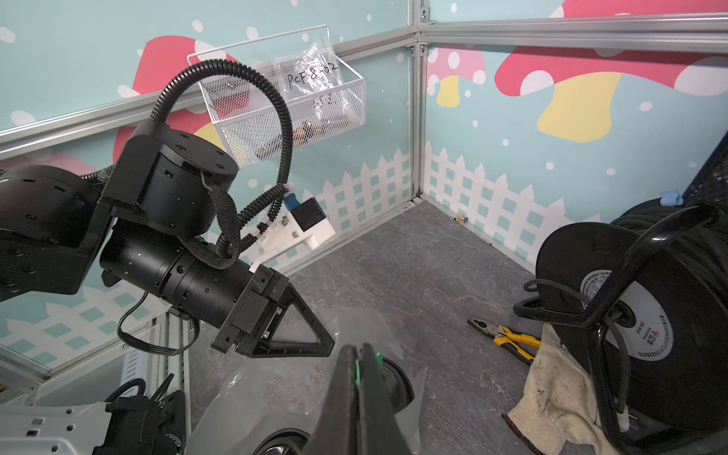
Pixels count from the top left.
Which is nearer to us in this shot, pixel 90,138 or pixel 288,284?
Pixel 288,284

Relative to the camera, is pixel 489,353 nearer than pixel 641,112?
No

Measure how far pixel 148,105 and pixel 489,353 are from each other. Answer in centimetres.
71.1 centimetres

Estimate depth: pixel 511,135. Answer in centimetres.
53.6 centimetres

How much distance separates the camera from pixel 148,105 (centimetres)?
41.9 centimetres

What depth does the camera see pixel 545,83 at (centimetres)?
44.7 centimetres

